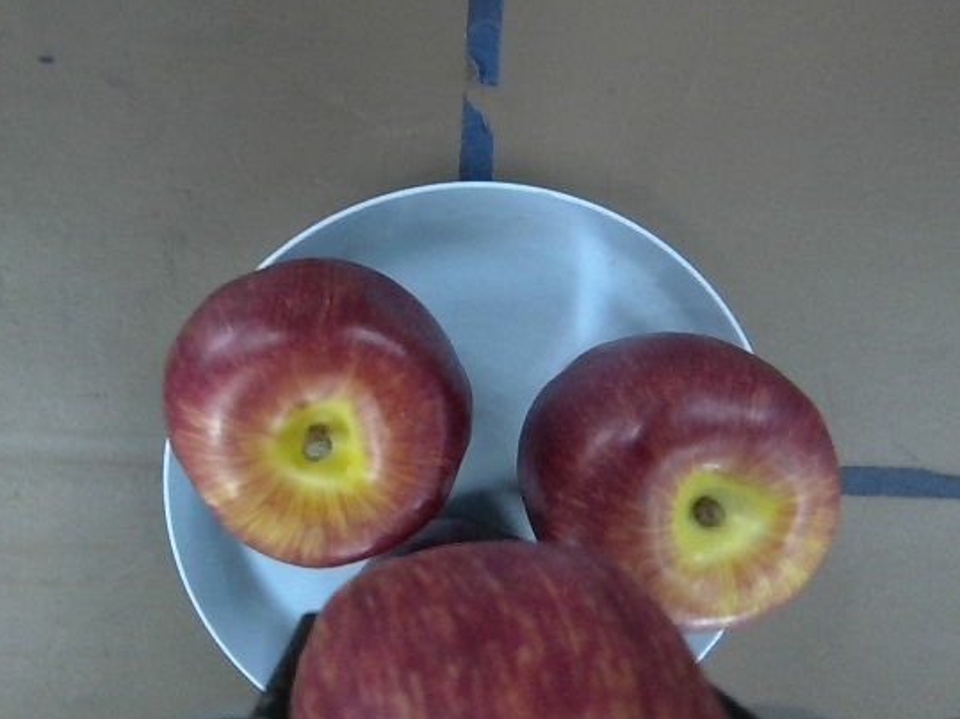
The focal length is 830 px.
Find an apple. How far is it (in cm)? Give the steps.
Pixel: (319, 394)
Opposite edges: (240, 277), (398, 541)
Size in pixels = √((398 − 240)² + (541 − 277)²) = 308 px
True size ≈ 7.5 cm
Depth = focal length × true size ÷ size in pixels = 830 × 7.5 ÷ 308 = 20.2 cm
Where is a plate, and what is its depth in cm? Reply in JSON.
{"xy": [533, 274], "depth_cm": 24.8}
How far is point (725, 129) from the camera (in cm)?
24.9
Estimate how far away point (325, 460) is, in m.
0.194
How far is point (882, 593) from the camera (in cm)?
27.9
